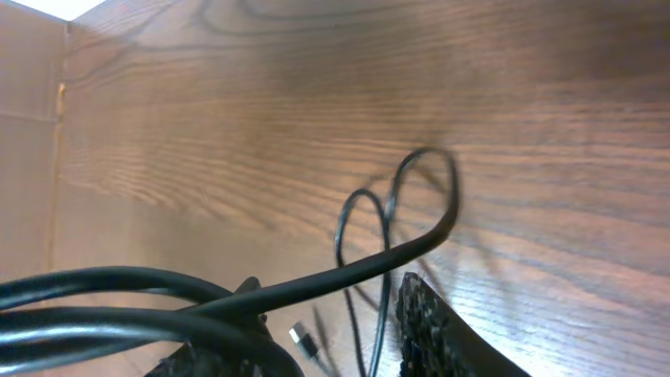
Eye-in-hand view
camera range to the spot at (294,247): 32.3 cm
camera range to the spot at (395,91): 26.5 cm
camera range to the spot at (645,153): 17.8 cm
